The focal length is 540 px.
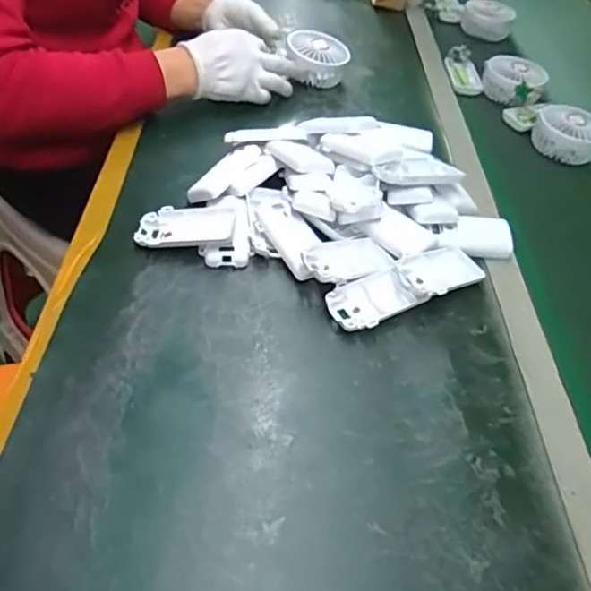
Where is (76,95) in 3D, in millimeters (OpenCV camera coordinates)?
(-235, -214, 576)

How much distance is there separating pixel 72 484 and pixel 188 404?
95 mm

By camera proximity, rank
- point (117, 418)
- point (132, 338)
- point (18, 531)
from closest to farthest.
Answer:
1. point (18, 531)
2. point (117, 418)
3. point (132, 338)

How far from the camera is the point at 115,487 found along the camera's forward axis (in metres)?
0.364

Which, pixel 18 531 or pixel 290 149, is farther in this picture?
pixel 290 149

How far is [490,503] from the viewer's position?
37.6 centimetres

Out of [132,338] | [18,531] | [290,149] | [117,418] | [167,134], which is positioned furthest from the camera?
[167,134]

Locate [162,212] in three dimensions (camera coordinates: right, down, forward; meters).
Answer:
(-0.130, -0.081, 0.528)

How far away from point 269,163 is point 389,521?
0.374 meters

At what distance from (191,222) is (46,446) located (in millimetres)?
242

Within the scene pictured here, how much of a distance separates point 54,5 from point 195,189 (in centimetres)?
28.7

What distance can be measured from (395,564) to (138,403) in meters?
0.214

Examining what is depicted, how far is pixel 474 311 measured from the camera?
49.4 cm

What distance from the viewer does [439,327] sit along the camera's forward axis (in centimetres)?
47.8

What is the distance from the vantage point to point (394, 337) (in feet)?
1.545

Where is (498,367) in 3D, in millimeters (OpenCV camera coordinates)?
(172, 61, 455)

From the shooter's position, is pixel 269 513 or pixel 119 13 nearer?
pixel 269 513

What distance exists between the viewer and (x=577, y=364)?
645 mm

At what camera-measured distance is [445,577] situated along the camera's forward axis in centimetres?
34.3

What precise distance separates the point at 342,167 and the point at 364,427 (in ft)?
0.920

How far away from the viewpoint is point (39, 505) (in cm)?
35.1

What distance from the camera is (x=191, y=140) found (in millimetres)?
645

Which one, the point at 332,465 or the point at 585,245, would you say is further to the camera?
the point at 585,245
